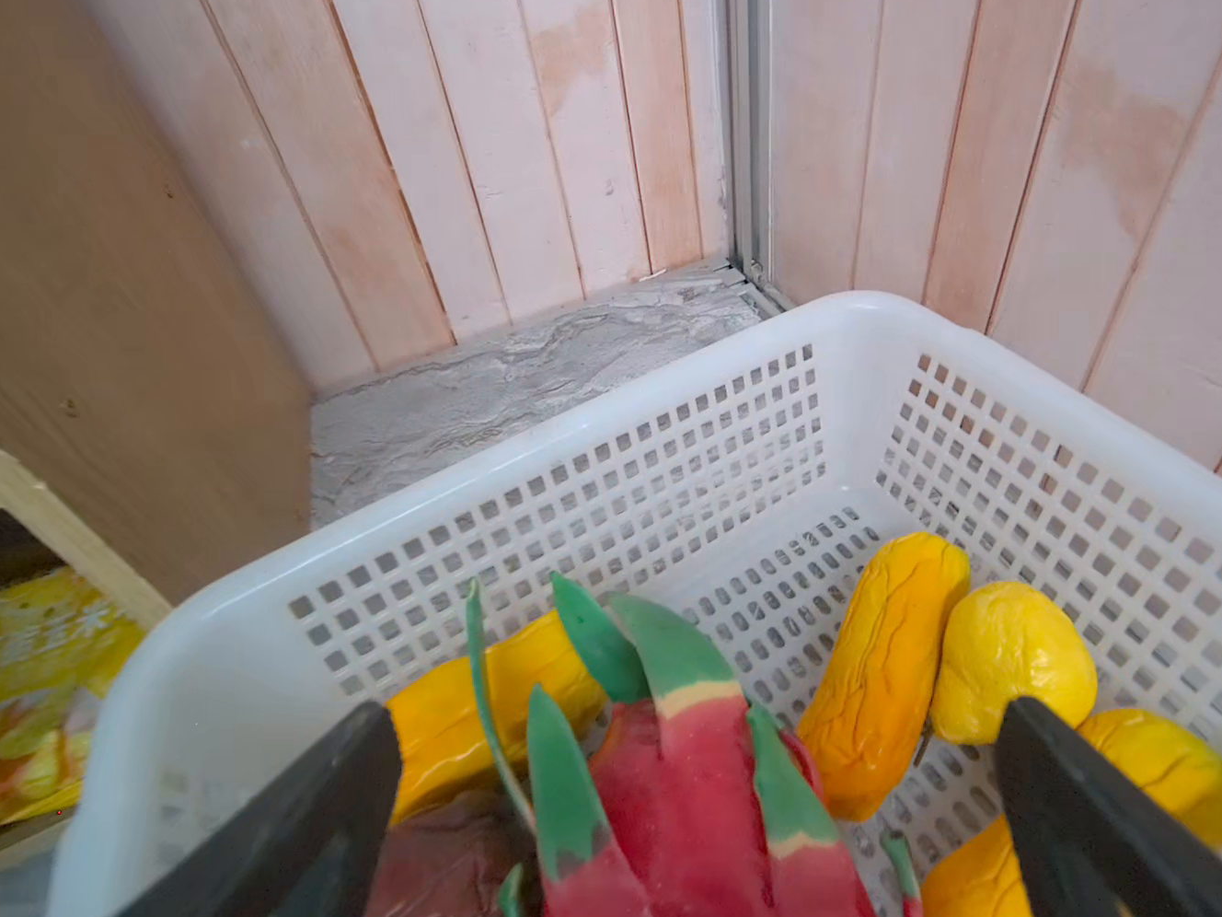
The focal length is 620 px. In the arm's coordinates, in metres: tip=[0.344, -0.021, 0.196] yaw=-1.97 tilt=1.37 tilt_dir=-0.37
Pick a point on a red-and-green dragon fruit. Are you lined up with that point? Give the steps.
Red-and-green dragon fruit: at (692, 805)
Going straight down, the gripper lands at: (728, 913)
Offset right in the picture ≈ -0.009 m
Offset up in the picture ≈ 0.022 m
Picture right, in the arm's axes = (cos(yaw), sin(yaw)) = (cos(-1.97), sin(-1.97)) = (-0.389, -0.921)
Picture up, in the arm's axes = (-sin(yaw), cos(yaw)) = (0.921, -0.389)
Move = offset right × picture right + offset up × picture up = -0.009 × (-0.389, -0.921) + 0.022 × (0.921, -0.389) = (0.024, 0.000) m
Target = tip + move = (0.344, -0.021) + (0.024, 0.000) = (0.368, -0.021) m
Length of the move = √(0.024² + 0.000²) = 0.024 m
Lined up (within 0.02 m)? 0.024 ≥ 0.02, so no
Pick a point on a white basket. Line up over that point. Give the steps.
White basket: at (807, 319)
Going straight down, the gripper lands at: (728, 913)
Offset right in the picture ≈ 0.051 m
Offset up in the picture ≈ 0.219 m
Picture right, in the arm's axes = (cos(yaw), sin(yaw)) = (cos(-1.97), sin(-1.97)) = (-0.389, -0.921)
Picture up, in the arm's axes = (-sin(yaw), cos(yaw)) = (0.921, -0.389)
Move = offset right × picture right + offset up × picture up = 0.051 × (-0.389, -0.921) + 0.219 × (0.921, -0.389) = (0.182, -0.132) m
Target = tip + move = (0.344, -0.021) + (0.182, -0.132) = (0.526, -0.153) m
Length of the move = √(0.182² + (-0.132)²) = 0.225 m
Lined up already (within 0.02 m)? 0.225 ≥ 0.02, so no
